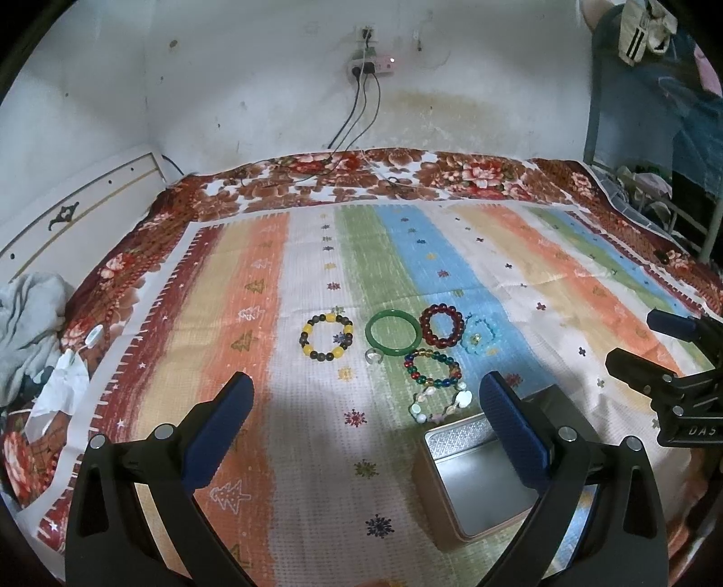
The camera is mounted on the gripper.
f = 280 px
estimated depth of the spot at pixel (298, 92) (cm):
84.7
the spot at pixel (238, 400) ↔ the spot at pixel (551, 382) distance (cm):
34.2
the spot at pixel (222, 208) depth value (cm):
75.2
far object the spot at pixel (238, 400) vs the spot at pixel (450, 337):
spot at pixel (450, 337)
